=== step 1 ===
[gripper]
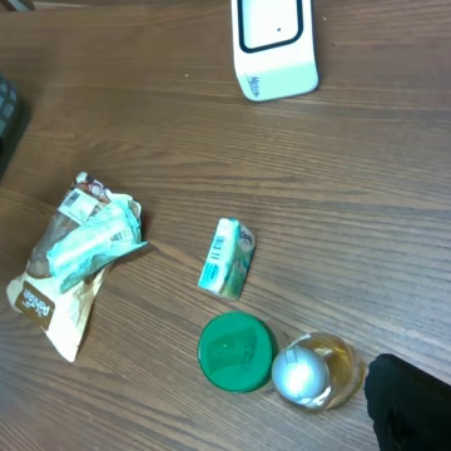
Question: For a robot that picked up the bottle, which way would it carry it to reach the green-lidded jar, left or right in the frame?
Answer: left

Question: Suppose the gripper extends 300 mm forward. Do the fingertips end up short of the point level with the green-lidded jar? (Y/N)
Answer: N

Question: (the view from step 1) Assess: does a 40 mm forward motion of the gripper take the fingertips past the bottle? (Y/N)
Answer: N

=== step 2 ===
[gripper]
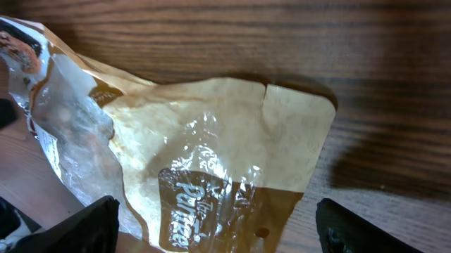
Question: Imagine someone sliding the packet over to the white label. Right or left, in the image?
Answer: left

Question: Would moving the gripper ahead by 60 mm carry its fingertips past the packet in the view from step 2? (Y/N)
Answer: Y

